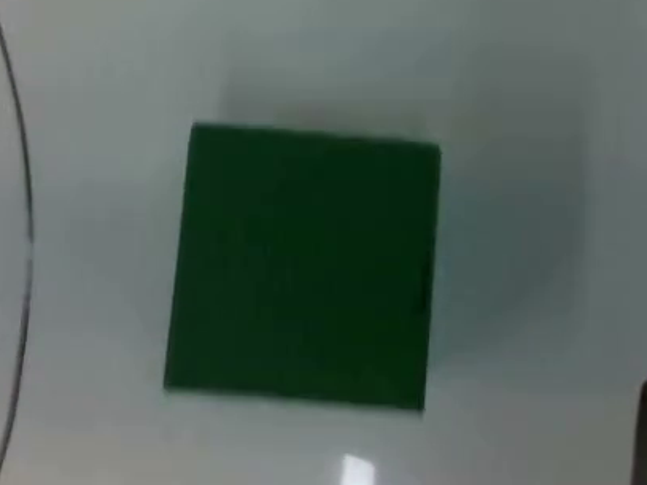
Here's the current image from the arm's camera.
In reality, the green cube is 4.7 centimeters wide.
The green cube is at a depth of 17.9 centimeters.
